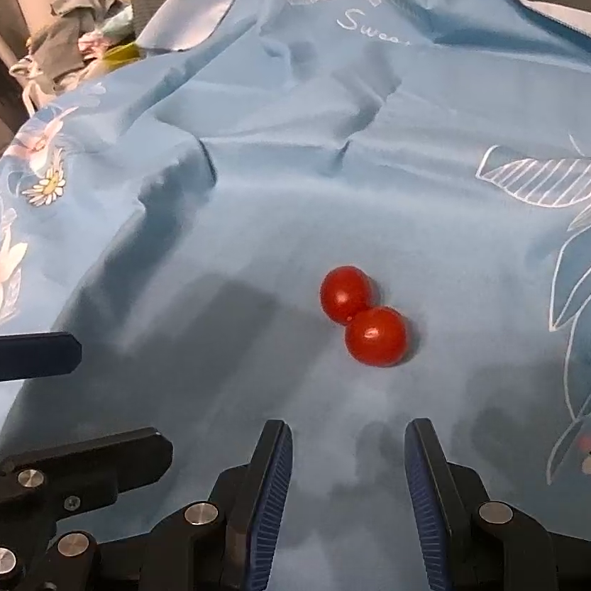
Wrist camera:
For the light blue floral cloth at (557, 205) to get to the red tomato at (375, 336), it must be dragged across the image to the left.
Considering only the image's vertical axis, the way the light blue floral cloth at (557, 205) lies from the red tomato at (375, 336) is up.
